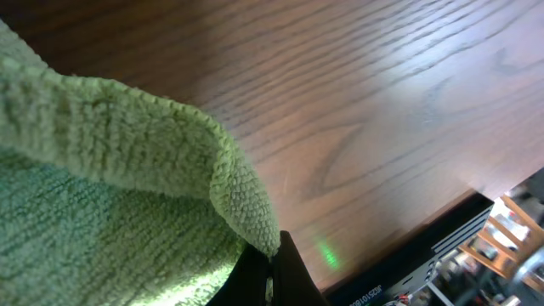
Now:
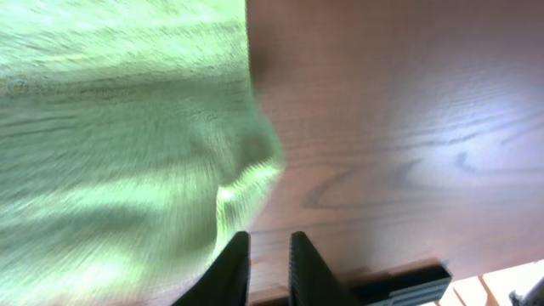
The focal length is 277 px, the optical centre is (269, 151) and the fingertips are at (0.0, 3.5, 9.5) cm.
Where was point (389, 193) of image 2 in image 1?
[415, 137]
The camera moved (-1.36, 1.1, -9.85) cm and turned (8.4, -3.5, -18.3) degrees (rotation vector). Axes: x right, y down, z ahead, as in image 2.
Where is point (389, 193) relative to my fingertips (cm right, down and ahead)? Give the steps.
Same point in image 1: (415, 137)
Lens distortion: small
With the camera's turn undone = (415, 137) rotated by (-8.4, 3.5, 18.3) degrees = (430, 229)
Parallax in x = 430 - 389 = 41 px
Pixels from centre = 430 - 269 = 161 px
Depth = (focal length * move right - pixels from centre * move ahead) / parallax = (277 * (-1.36) - 161 * (-9.85)) / 41 = (-376.72 - (-1585.85)) / 41 = 1209.13 / 41 = 29.5 cm
Right of the camera = (x - centre x) * depth / focal length = (389 - 269) * 29.5 / 277 = 12.8 cm
Down from the camera = (y - centre y) * depth / focal length = (193 - 151) * 29.5 / 277 = 4.5 cm
From the fingertips = (right, down, depth) - fingertips = (12.8, 4.5, 29.5) - (0.0, 3.5, 9.5) = (12.8, 1.0, 20.0) cm
Is that point where the fingertips would close? no
